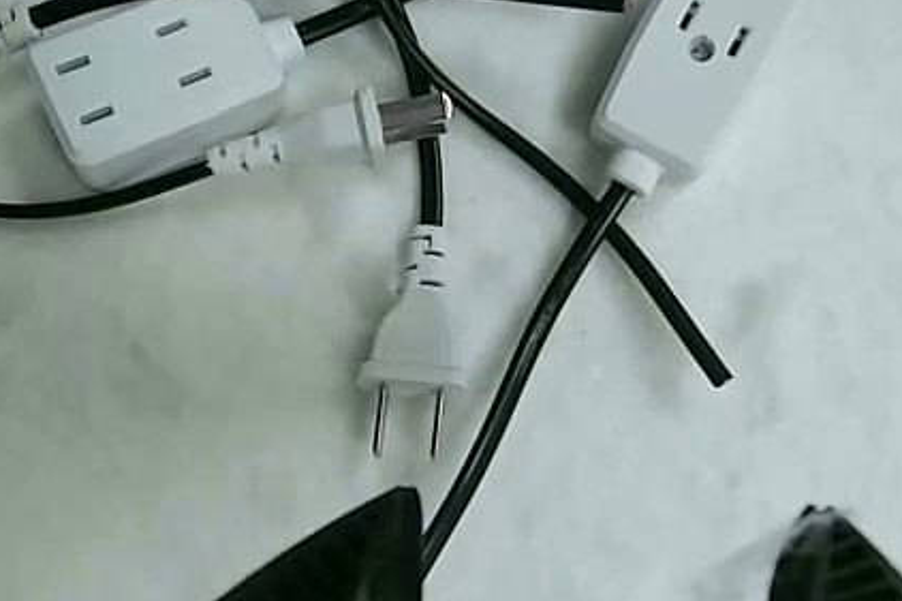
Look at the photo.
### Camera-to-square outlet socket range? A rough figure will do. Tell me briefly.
Close to 207 millimeters.

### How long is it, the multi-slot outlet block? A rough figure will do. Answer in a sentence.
My estimate is 54 millimeters.

